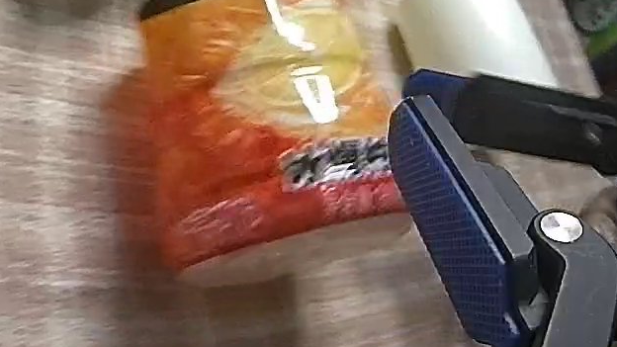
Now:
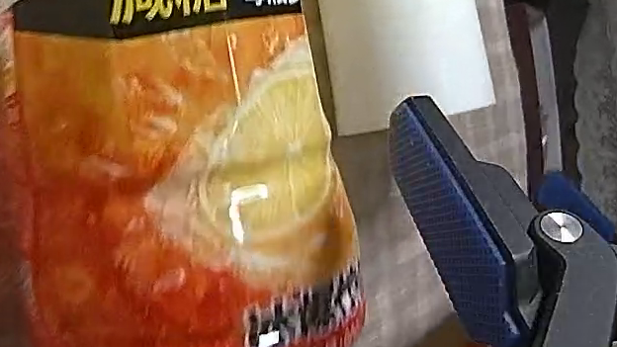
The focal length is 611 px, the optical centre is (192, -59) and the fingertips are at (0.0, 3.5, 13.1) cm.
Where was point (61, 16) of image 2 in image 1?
[163, 3]
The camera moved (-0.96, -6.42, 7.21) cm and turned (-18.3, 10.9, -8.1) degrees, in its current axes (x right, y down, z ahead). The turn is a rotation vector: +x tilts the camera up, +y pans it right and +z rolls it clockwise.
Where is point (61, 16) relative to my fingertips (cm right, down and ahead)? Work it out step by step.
Same point in image 1: (163, 3)
Lens distortion: small
Corrected for the turn = (163, 3) rotated by (18.3, -10.9, 8.1) degrees = (47, -209)
Parallax in y = -209 - 16 = -225 px
Pixels from centre = -209 - (-59) = -150 px
Depth = (focal length * move down - pixels from centre * move ahead) / parallax = (611 * (-6.42) - (-150) * 7.21) / (-225) = (-3922.62 - (-1081.5)) / (-225) = -2841.12 / (-225) = 12.6 cm
Right of the camera = (x - centre x) * depth / focal length = (61 - 192) * 12.6 / 611 = -2.7 cm
Down from the camera = (y - centre y) * depth / focal length = (16 - (-59)) * 12.6 / 611 = 1.5 cm
Offset = (right, down, depth) - fingertips = (-2.7, 1.5, 12.6) - (0.0, 3.5, 13.1) = (-2.7, -2.0, -0.5) cm
Would closing now pinch that exact spot? no
